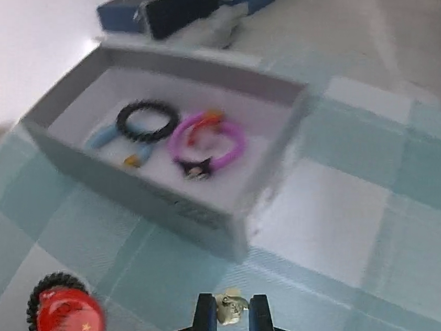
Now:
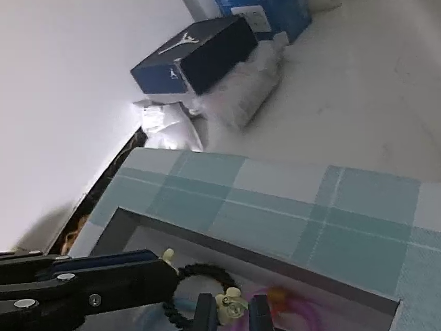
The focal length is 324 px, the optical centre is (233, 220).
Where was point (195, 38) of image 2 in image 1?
out of view
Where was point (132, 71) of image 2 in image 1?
[98, 8]
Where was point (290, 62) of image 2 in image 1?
[245, 29]
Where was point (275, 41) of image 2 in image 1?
[236, 8]
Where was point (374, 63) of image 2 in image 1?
[322, 45]
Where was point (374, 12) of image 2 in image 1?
[335, 5]
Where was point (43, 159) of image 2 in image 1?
out of view
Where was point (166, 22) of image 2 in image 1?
out of view
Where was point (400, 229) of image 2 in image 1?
[313, 98]
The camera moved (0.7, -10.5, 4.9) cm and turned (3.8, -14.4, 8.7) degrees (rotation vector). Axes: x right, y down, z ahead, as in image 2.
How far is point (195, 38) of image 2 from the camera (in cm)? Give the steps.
Match in image 1: out of view, so can't triangulate
Estimated depth ≈ 91.2 cm
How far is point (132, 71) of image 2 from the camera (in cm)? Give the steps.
Match in image 1: (98, 8)
Lens distortion: too large to triangulate
Estimated depth ≈ 94.9 cm
